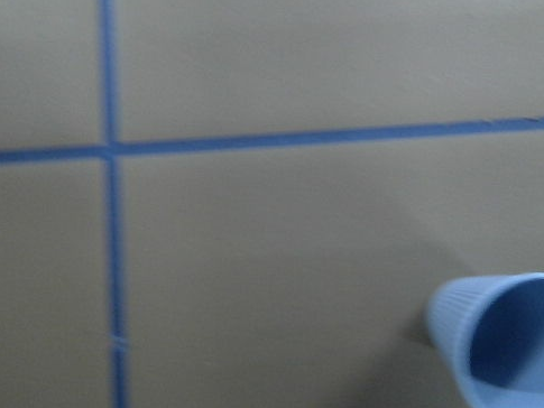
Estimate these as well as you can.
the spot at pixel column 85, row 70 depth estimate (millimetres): 367
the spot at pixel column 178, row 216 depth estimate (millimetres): 362
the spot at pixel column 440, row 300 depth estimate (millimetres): 340
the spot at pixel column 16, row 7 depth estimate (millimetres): 369
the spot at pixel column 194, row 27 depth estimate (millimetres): 367
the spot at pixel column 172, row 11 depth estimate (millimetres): 367
